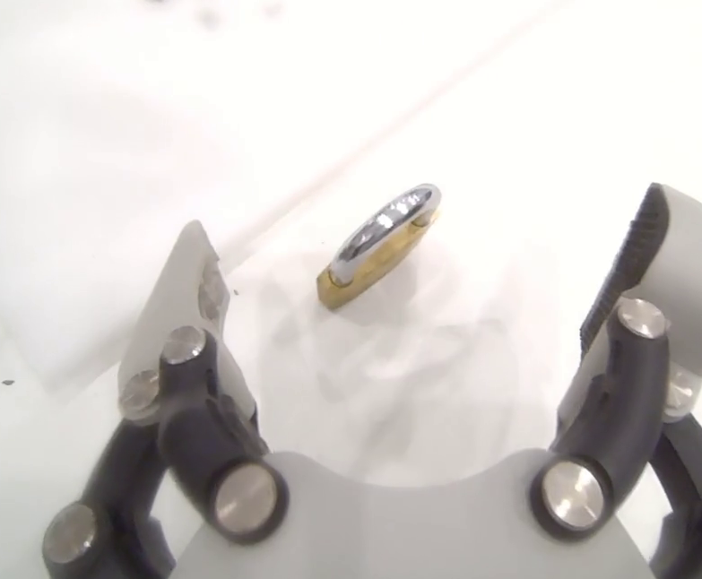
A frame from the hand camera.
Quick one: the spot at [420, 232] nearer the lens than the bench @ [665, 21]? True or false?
True
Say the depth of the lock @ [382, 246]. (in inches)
5 inches
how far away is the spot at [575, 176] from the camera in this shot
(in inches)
7 inches
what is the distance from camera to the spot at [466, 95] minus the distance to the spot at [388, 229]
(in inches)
2 inches
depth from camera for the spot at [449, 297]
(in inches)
7 inches
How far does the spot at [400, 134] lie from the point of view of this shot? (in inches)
7 inches
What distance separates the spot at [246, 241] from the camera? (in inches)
6 inches
